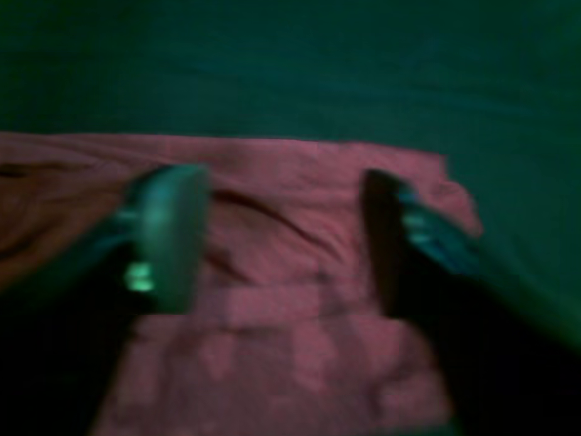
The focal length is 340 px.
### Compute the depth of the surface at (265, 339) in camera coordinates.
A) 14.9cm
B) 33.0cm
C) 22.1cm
C

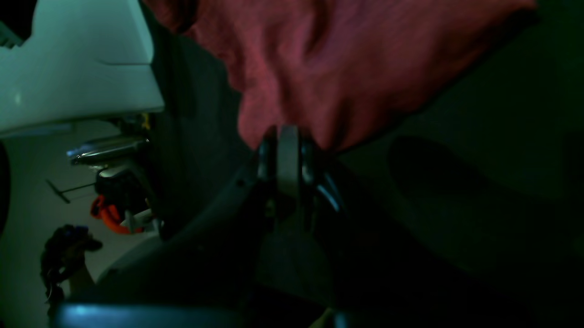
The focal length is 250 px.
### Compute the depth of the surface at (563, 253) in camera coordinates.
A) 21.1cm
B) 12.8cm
B

